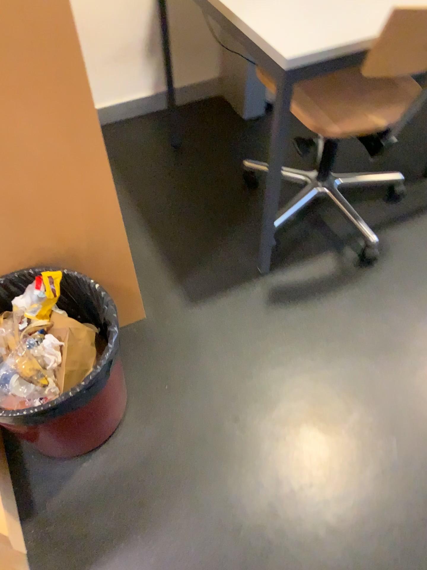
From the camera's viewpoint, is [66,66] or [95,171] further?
[95,171]

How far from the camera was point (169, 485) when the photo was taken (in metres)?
1.16

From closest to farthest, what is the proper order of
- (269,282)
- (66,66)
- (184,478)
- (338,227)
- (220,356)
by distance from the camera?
(66,66) → (184,478) → (220,356) → (269,282) → (338,227)

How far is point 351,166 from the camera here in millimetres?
1825

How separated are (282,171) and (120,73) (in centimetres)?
80

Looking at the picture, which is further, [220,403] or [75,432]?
[220,403]

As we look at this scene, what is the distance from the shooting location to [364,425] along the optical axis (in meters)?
1.25

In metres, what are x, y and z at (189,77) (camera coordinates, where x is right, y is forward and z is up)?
(-0.11, 2.11, 0.90)

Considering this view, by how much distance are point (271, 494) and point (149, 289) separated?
72 cm

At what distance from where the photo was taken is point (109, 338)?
105 cm

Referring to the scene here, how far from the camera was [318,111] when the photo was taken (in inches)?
52.2

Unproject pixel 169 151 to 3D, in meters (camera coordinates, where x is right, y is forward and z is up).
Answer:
(-0.18, 1.97, 0.53)

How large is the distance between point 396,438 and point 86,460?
2.62 ft

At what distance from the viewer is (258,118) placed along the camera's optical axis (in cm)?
208

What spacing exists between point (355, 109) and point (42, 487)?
51.3 inches

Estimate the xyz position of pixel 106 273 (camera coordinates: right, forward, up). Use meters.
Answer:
(-0.28, 1.25, 0.01)

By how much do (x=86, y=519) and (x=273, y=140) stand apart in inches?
40.4

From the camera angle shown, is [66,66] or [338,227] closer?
[66,66]

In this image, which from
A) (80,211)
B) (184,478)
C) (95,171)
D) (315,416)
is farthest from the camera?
(315,416)

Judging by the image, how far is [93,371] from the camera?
1.02 metres

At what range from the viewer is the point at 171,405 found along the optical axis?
50.9 inches

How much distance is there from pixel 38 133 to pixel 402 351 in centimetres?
112

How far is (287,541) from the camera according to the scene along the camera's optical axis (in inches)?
42.9
